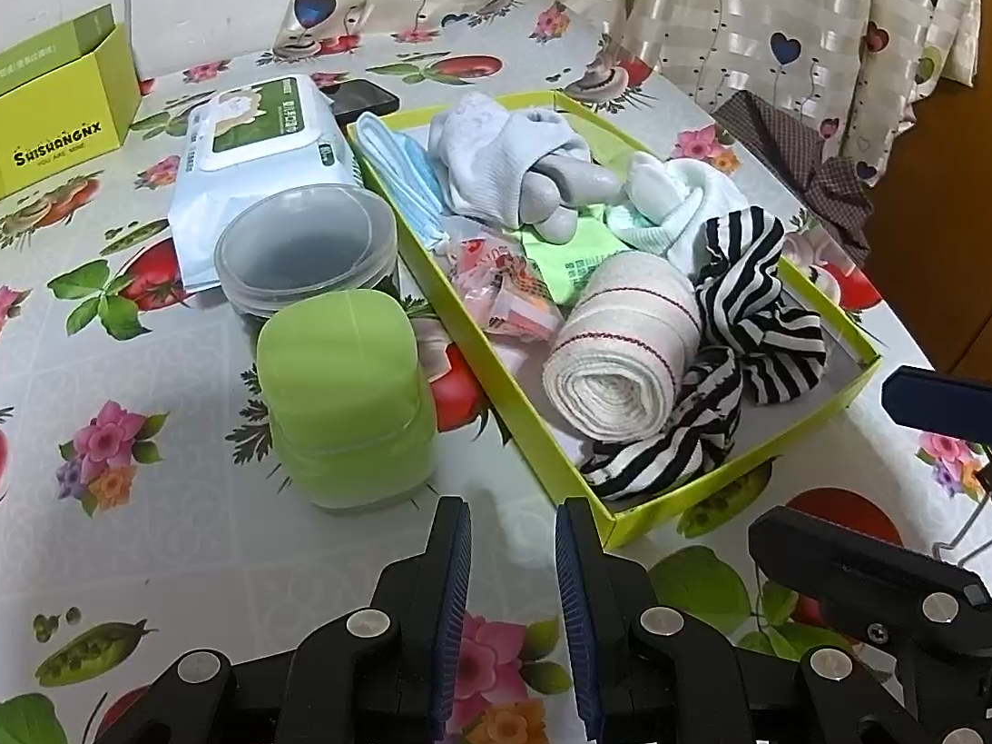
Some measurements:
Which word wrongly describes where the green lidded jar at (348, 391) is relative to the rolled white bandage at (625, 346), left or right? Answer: Right.
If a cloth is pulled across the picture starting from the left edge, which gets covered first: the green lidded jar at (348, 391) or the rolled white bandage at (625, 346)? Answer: The green lidded jar.
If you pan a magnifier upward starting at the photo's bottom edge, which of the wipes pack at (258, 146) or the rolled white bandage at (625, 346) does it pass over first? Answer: The rolled white bandage.
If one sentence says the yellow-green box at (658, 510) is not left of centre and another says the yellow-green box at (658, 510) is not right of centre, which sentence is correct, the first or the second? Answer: The first.
